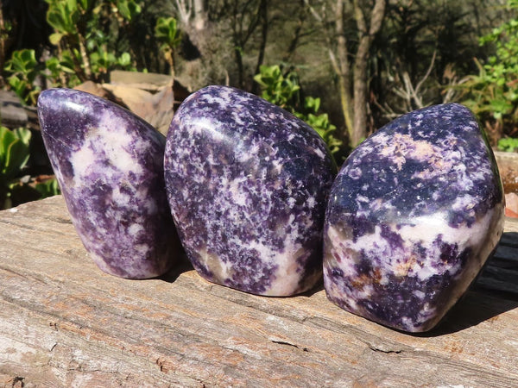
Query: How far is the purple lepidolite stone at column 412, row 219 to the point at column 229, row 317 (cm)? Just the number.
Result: 11.9
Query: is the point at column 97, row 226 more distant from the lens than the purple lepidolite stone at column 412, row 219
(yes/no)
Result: yes
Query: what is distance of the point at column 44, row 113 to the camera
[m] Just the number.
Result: 0.482
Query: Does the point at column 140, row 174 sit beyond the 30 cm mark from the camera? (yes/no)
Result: yes
